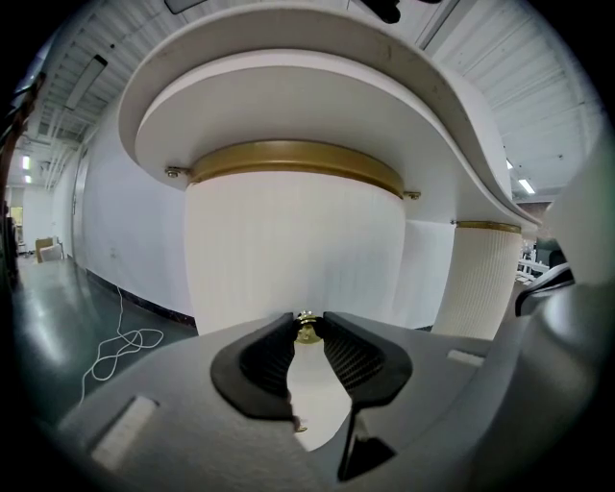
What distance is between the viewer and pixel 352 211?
11.8 centimetres

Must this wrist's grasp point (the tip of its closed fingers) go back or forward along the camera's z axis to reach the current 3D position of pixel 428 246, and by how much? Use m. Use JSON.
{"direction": "forward", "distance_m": 0.547}

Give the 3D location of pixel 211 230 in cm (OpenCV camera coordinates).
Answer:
(-8.3, -1.3, 11.3)

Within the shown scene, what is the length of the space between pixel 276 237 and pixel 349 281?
0.228ft

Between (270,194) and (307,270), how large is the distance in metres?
0.063

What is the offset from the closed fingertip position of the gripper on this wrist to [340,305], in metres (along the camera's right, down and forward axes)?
(0.020, -0.003, 0.005)

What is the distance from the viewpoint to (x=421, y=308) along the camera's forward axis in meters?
0.710

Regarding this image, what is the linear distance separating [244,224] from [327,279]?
3.06 inches

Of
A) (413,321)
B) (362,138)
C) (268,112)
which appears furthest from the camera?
(413,321)

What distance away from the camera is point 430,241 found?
654 mm

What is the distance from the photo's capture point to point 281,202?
100 millimetres

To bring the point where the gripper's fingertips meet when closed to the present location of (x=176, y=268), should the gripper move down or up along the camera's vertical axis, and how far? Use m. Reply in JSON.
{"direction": "down", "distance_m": 0.084}

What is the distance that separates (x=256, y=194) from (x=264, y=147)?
4.3 cm

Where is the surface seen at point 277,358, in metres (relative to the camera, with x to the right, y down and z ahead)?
(-0.018, 0.068, 0.073)

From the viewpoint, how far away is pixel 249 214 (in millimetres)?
100

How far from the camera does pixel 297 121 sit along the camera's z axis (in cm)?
8.3

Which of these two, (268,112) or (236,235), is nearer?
(268,112)

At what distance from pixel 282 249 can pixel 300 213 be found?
3.0 centimetres

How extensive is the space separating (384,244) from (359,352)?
104 mm

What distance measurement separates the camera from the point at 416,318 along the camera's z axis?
71.9 centimetres

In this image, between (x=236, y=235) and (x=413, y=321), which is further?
(x=413, y=321)

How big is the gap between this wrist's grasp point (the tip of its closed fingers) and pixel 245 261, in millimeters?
71

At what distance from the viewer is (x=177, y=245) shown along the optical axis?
2.164ft

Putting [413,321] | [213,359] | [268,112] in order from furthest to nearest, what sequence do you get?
[413,321], [268,112], [213,359]

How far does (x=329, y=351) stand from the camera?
0.090 metres

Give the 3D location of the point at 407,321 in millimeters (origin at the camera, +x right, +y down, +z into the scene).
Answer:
(612, 466, 719)

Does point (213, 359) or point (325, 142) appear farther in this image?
point (325, 142)
